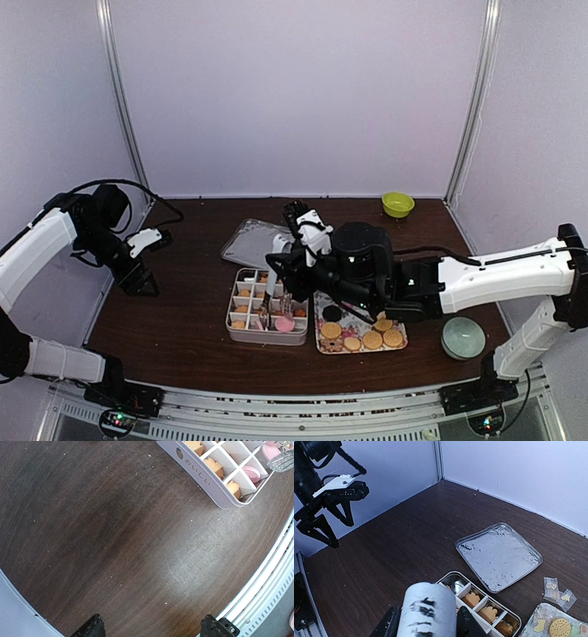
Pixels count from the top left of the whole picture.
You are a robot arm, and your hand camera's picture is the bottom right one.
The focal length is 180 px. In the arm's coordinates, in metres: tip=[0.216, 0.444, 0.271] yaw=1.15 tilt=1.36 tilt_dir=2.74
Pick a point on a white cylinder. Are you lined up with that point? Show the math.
White cylinder: pixel (428, 604)
Where the gripper would land if lowered straight down: (428, 614)
Error right in the image ≈ 0.004 m
Error up in the image ≈ -0.011 m (measured in the arm's xy plane; from this camera angle, the point appears above the landing spot)
Image right, in the arm's axes = (cos(yaw), sin(yaw)) = (cos(1.15), sin(1.15)) = (0.408, 0.913)
Image up, in the arm's axes = (-sin(yaw), cos(yaw)) = (-0.913, 0.408)
Move = error right × image right + error up × image up = 0.004 × (0.408, 0.913) + (-0.011) × (-0.913, 0.408) = (0.012, -0.001) m
Goal = tip + move = (0.216, 0.444) + (0.012, -0.001) = (0.228, 0.443) m
Distance to move = √(0.012² + (-0.001)²) = 0.012 m
Lined up (within 0.02 m)? 0.012 < 0.02, so yes
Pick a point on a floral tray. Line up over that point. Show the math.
Floral tray: pixel (531, 633)
Where the gripper would land if lowered straight down: (428, 614)
Error right in the image ≈ 0.169 m
Error up in the image ≈ 0.031 m (measured in the arm's xy plane; from this camera angle, the point appears below the landing spot)
Image right, in the arm's axes = (cos(yaw), sin(yaw)) = (cos(1.15), sin(1.15)) = (0.408, 0.913)
Image up, in the arm's axes = (-sin(yaw), cos(yaw)) = (-0.913, 0.408)
Move = error right × image right + error up × image up = 0.169 × (0.408, 0.913) + 0.031 × (-0.913, 0.408) = (0.041, 0.167) m
Goal = tip + move = (0.216, 0.444) + (0.041, 0.167) = (0.257, 0.611) m
Distance to move = √(0.041² + 0.167²) = 0.172 m
Lined up before the move (within 0.02 m)? 0.172 ≥ 0.02, so no
